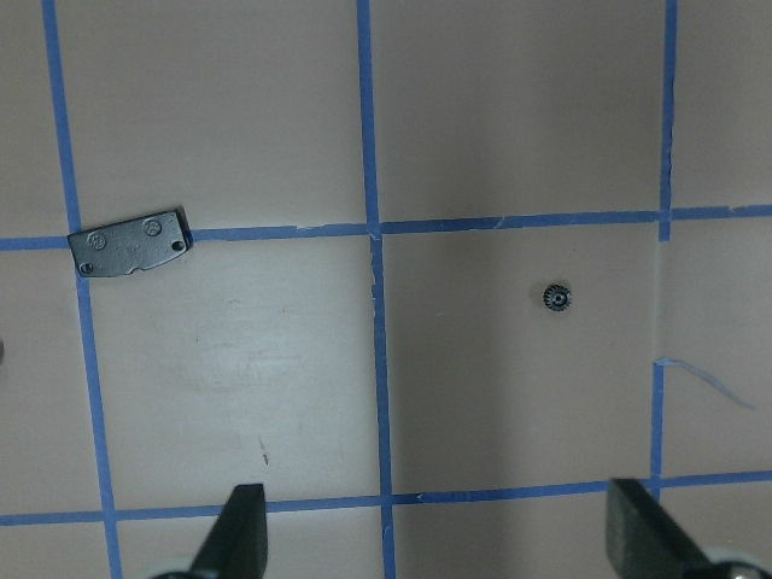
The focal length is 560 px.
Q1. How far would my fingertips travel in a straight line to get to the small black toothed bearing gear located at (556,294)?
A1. 0.334 metres.

